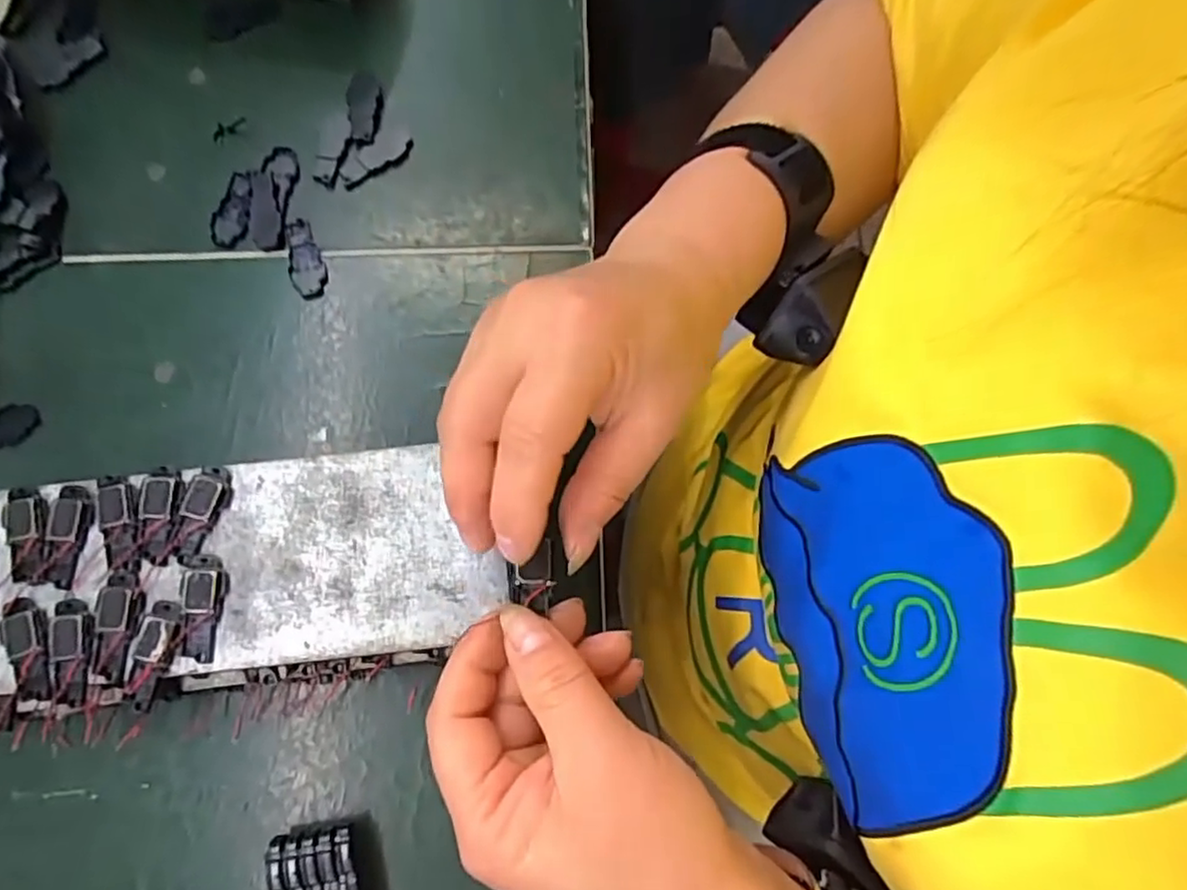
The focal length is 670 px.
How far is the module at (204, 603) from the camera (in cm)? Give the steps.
Opposite edges: (211, 555), (190, 658)
Physical span ≈ 3.9 cm
Span in pixels = √((211 − 190)² + (658 − 555)²) = 105 px
Depth = focal length × physical span ÷ span in pixels = 670 × 3.9 ÷ 105 = 24.9 cm
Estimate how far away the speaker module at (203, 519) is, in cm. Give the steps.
Opposite edges: (226, 469), (175, 556)
Physical span ≈ 3.9 cm
Span in pixels = √((226 − 175)² + (556 − 469)²) = 101 px
Depth = focal length × physical span ÷ span in pixels = 670 × 3.9 ÷ 101 = 25.9 cm
